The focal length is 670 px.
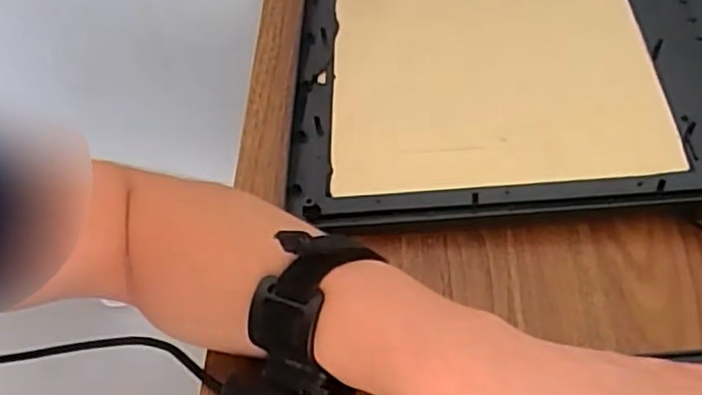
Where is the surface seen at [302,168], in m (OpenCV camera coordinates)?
(-0.032, -0.019, 0.455)

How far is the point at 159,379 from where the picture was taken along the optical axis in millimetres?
1049

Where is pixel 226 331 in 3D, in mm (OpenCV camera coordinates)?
(-62, 67, 339)

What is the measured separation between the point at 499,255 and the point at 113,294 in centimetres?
22.5

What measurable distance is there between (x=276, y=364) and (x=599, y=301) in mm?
185

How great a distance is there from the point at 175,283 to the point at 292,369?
0.078 meters

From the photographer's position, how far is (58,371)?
1.013 m

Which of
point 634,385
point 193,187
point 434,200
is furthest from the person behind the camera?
point 434,200

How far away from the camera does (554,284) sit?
38.8cm

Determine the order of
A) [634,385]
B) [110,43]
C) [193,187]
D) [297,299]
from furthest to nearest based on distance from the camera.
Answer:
[110,43]
[193,187]
[297,299]
[634,385]

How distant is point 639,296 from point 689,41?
0.215 metres

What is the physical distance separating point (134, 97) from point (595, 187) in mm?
547

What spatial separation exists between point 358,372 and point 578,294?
16.4cm

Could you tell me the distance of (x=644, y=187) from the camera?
40.4cm

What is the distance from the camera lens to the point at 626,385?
0.250 meters

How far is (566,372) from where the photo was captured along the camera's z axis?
25.0cm

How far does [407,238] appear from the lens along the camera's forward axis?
1.353 feet

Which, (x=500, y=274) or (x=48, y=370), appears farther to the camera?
(x=48, y=370)

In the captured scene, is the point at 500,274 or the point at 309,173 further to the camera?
the point at 309,173

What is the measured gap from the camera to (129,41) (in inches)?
28.28

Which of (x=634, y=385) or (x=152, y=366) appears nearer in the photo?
(x=634, y=385)

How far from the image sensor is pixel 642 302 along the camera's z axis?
371mm

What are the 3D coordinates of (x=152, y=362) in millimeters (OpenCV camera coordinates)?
(-306, 255, 1050)
